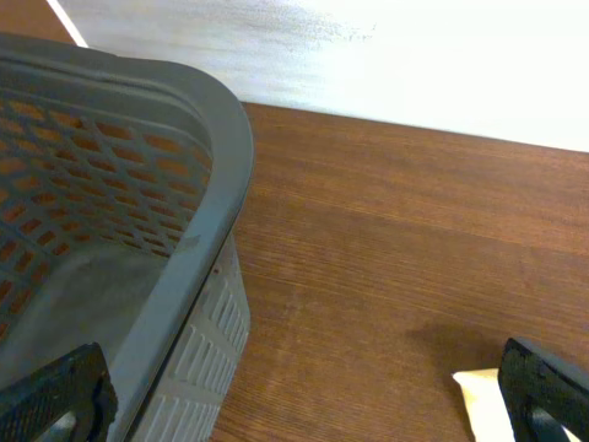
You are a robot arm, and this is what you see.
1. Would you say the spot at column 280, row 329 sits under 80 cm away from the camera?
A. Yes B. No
A
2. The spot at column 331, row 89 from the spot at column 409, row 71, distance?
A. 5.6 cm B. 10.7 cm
B
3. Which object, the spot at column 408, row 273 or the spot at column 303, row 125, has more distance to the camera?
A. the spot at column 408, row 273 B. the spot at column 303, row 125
B
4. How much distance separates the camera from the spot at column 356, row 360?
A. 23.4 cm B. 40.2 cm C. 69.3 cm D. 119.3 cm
B
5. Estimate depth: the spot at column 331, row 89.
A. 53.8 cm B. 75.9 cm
A
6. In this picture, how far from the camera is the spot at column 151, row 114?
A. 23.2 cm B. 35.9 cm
A
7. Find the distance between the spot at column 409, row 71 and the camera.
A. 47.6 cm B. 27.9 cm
A
